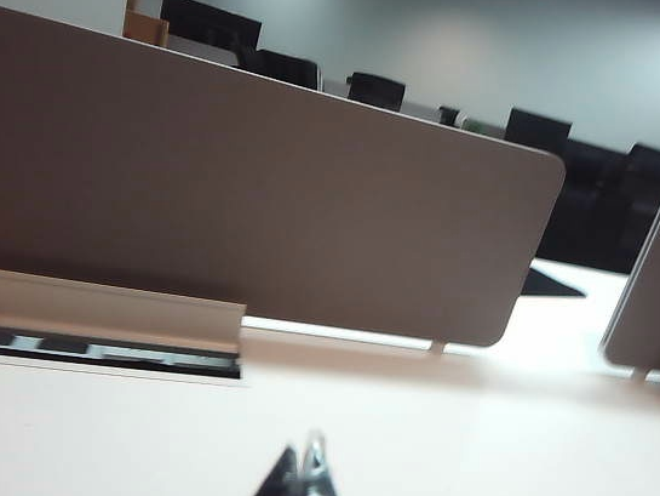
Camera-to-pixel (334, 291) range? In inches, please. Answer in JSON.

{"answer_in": 31.1}

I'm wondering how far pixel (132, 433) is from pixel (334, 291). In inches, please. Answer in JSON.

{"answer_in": 13.3}

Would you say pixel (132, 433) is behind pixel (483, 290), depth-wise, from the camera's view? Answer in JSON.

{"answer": false}

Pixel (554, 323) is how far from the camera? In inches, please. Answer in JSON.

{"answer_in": 45.2}

